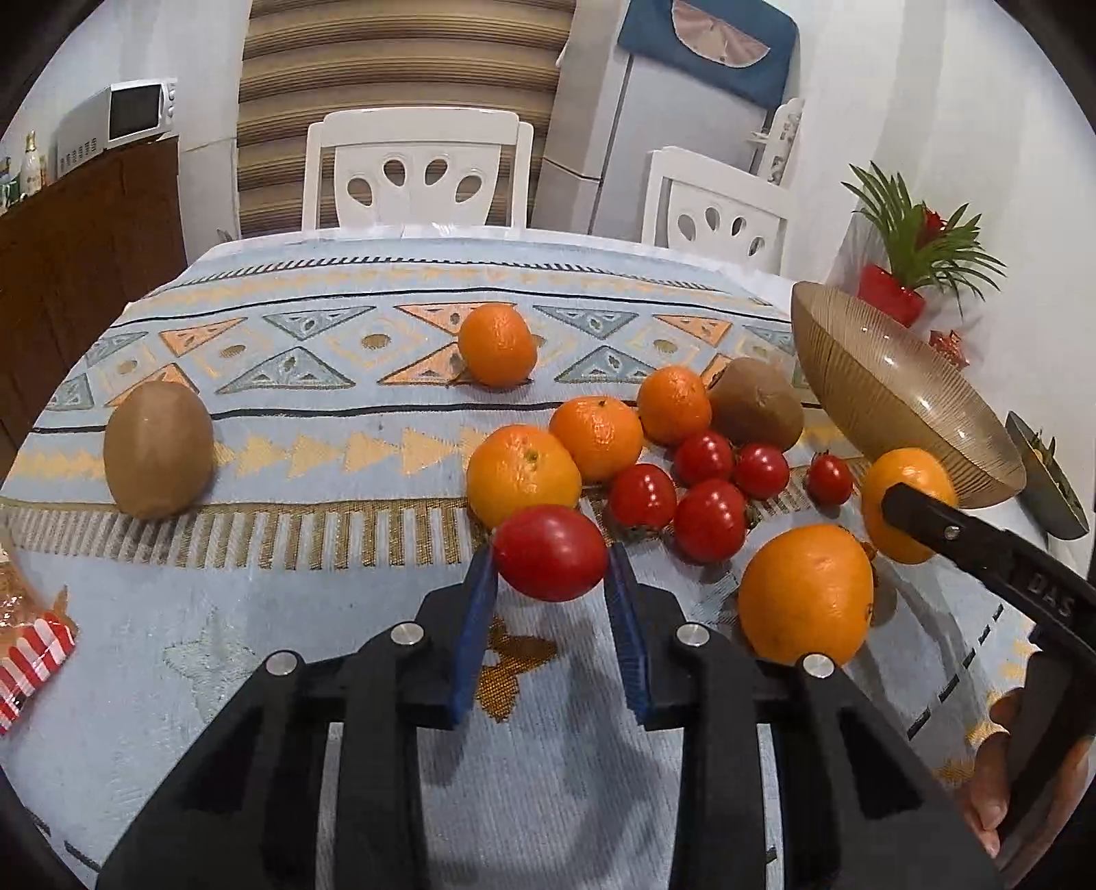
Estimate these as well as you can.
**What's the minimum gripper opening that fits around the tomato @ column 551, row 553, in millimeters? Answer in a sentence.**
The breadth of the tomato @ column 551, row 553 is about 31 millimeters.

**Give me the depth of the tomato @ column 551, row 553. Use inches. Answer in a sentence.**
The camera sees the tomato @ column 551, row 553 at a depth of 4.2 inches.

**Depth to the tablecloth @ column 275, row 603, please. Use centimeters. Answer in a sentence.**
The range from the camera to the tablecloth @ column 275, row 603 is 11.9 centimeters.

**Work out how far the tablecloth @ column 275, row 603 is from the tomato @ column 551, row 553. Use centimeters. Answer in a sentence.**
A string stretched from the tablecloth @ column 275, row 603 to the tomato @ column 551, row 553 would measure 10.2 centimeters.

